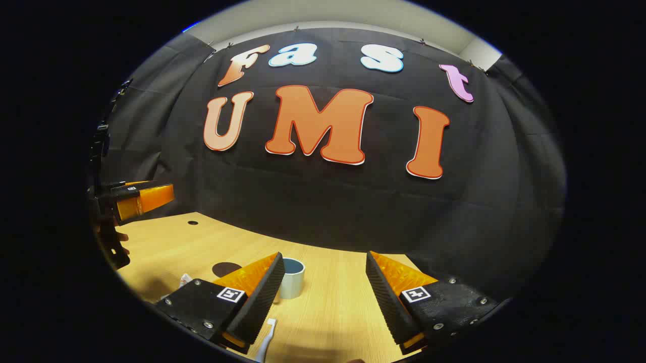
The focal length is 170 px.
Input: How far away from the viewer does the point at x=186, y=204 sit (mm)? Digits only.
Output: 642
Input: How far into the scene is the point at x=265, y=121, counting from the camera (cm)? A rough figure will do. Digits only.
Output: 52
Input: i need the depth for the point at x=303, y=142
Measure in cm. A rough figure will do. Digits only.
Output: 52
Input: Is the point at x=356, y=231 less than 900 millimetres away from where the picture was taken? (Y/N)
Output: Y
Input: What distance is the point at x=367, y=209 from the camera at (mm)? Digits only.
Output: 545
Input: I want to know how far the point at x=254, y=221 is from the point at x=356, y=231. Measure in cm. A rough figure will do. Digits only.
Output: 41
